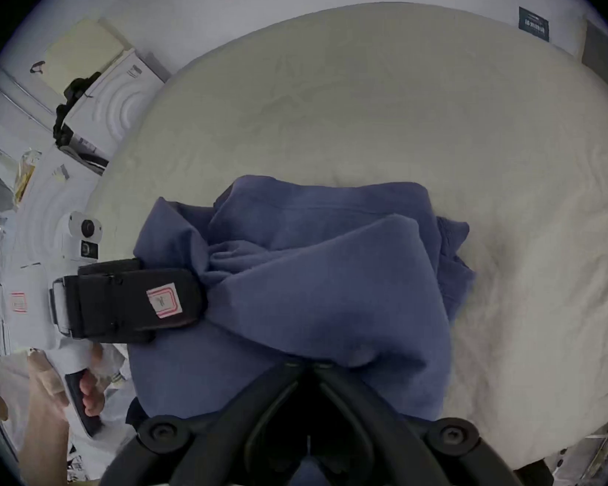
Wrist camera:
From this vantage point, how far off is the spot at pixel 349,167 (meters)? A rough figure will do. 0.15 m
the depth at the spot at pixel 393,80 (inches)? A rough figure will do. 6 in
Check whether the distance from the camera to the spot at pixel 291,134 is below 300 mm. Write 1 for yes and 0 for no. 1
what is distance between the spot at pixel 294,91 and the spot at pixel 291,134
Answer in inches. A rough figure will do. 3 in
